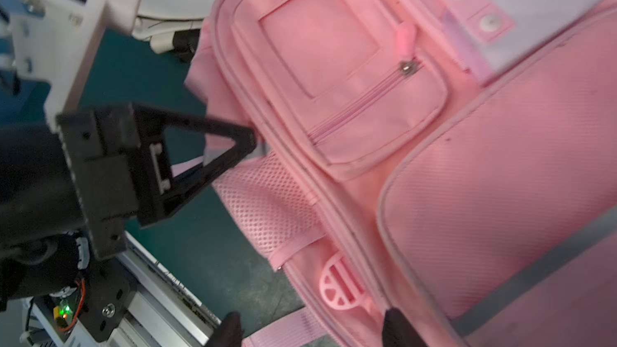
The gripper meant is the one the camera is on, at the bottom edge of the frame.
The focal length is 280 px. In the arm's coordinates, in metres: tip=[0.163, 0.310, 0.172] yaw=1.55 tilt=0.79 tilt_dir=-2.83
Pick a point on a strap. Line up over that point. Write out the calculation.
Strap: at (297, 329)
Where the gripper would land: (353, 299)
Gap right in the image ≈ -0.060 m
Gap up in the image ≈ -0.032 m
Image right, in the arm's axes = (cos(yaw), sin(yaw)) = (cos(1.55), sin(1.55)) = (0.021, 1.000)
Image up, in the arm's axes = (-sin(yaw), cos(yaw)) = (-1.000, 0.021)
Move = gap right · image right + gap up · image up = -0.060 · (0.021, 1.000) + (-0.032) · (-1.000, 0.021) = (0.031, -0.061) m
Goal = tip + move = (0.163, 0.310) + (0.031, -0.061) = (0.194, 0.249) m
Length of the move = √(0.031² + (-0.061)²) = 0.068 m
Already lined up (within 0.02 m)? 0.068 ≥ 0.02, so no
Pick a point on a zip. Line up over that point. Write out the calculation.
Zip: at (399, 74)
Where the gripper would land: (353, 299)
Gap right in the image ≈ 0.042 m
Gap up in the image ≈ 0.152 m
Image right, in the arm's axes = (cos(yaw), sin(yaw)) = (cos(1.55), sin(1.55)) = (0.021, 1.000)
Image up, in the arm's axes = (-sin(yaw), cos(yaw)) = (-1.000, 0.021)
Move = gap right · image right + gap up · image up = 0.042 · (0.021, 1.000) + 0.152 · (-1.000, 0.021) = (-0.151, 0.045) m
Goal = tip + move = (0.163, 0.310) + (-0.151, 0.045) = (0.012, 0.355) m
Length of the move = √((-0.151)² + 0.045²) = 0.158 m
Already lined up (within 0.02 m)? 0.158 ≥ 0.02, so no
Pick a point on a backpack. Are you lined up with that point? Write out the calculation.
Backpack: at (465, 90)
Where the gripper would land: (353, 299)
Gap right in the image ≈ 0.087 m
Gap up in the image ≈ 0.138 m
Image right, in the arm's axes = (cos(yaw), sin(yaw)) = (cos(1.55), sin(1.55)) = (0.021, 1.000)
Image up, in the arm's axes = (-sin(yaw), cos(yaw)) = (-1.000, 0.021)
Move = gap right · image right + gap up · image up = 0.087 · (0.021, 1.000) + 0.138 · (-1.000, 0.021) = (-0.136, 0.090) m
Goal = tip + move = (0.163, 0.310) + (-0.136, 0.090) = (0.027, 0.400) m
Length of the move = √((-0.136)² + 0.090²) = 0.163 m
Lined up (within 0.02 m)? 0.163 ≥ 0.02, so no
